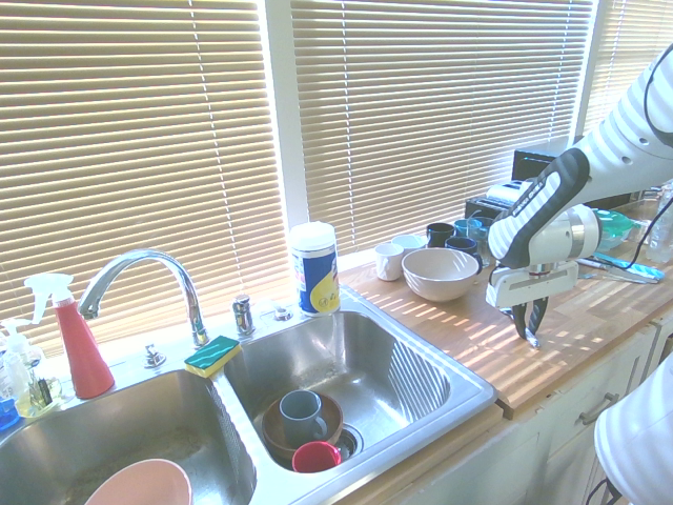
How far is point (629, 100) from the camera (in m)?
0.462
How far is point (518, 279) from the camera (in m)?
0.814
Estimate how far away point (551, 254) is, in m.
0.674
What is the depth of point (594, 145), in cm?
51.6
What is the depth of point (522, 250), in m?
0.662
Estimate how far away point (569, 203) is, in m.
0.559
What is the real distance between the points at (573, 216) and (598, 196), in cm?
14.4
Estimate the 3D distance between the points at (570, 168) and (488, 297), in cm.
36.1
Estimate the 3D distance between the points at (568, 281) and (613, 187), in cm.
38.7
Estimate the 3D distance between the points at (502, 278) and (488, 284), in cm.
3.6
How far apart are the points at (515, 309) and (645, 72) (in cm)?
52.3
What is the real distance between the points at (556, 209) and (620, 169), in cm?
9.4
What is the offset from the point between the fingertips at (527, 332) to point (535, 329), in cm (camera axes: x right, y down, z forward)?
1.7, -0.7, -0.3
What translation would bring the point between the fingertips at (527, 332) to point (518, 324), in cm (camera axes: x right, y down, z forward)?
-3.0, -2.3, -2.7
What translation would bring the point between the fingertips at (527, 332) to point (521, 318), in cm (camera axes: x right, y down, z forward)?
-3.0, -3.8, -3.7
